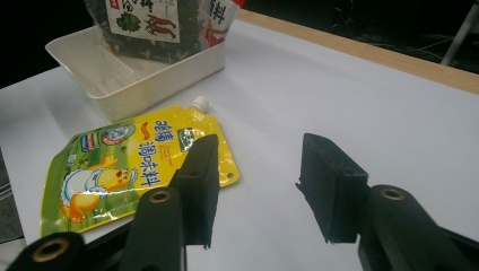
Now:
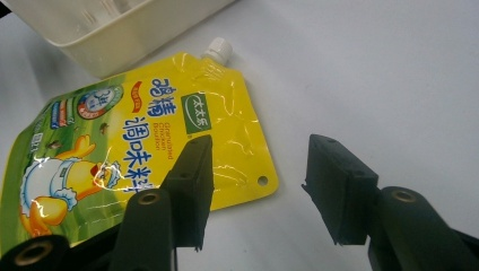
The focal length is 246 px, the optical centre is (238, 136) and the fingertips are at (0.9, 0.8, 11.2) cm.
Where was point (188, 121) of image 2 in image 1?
[181, 144]
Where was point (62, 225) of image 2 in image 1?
[94, 210]
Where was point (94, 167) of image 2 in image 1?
[118, 172]
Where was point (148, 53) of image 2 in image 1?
[149, 106]
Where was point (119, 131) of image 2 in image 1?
[135, 150]
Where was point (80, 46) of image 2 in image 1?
[108, 99]
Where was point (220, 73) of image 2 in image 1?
[202, 117]
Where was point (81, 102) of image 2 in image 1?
[104, 134]
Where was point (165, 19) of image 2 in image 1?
[164, 84]
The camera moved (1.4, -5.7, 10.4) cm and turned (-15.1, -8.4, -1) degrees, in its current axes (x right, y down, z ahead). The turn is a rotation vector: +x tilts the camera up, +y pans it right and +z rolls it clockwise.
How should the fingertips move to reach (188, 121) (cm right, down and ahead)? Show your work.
Same point in image 1: (181, 144)
Lens distortion: small
With the camera's turn undone = (181, 144) rotated by (15.1, 8.4, 1) degrees = (218, 78)
Disparity in y = 78 − 121 = -43 px
Pixels from centre = 78 − 136 = -58 px
Depth = (focal length × move down − pixels from centre × move ahead) / disparity = (246 × (-5.7) − (-58) × 10.4) / (-43) = (-1402.2 − (-603.2)) / (-43) = -799 / (-43) = 18.6 cm
Right of the camera = (x − centre x) × depth / focal length = (188 − 238) × 18.6 / 246 = -3.8 cm
Down from the camera = (y − centre y) × depth / focal length = (121 − 136) × 18.6 / 246 = -1.1 cm
From the fingertips = (right, down, depth) − fingertips = (-3.8, -1.1, 18.6) − (0.9, 0.8, 11.2) = (-4.7, -1.9, 7.4) cm
Between the fingers? no
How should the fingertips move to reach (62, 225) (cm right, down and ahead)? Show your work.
Same point in image 1: (94, 210)
Lens distortion: small
With the camera's turn undone = (94, 210) rotated by (15.1, 8.4, 1) degrees = (143, 138)
Disparity in y = 138 − 225 = -87 px
Pixels from centre = 138 − 136 = 2 px
Depth = (focal length × move down − pixels from centre × move ahead) / disparity = (246 × (-5.7) − 2 × 10.4) / (-87) = (-1402.2 − 20.8) / (-87) = -1423 / (-87) = 16.4 cm
Right of the camera ≈ -11.9 cm
Down from the camera ≈ 6.0 cm
From the fingertips = (right, down, depth) − fingertips = (-11.9, 6.0, 16.4) − (0.9, 0.8, 11.2) = (-12.8, 5.2, 5.2) cm
Between the fingers? no
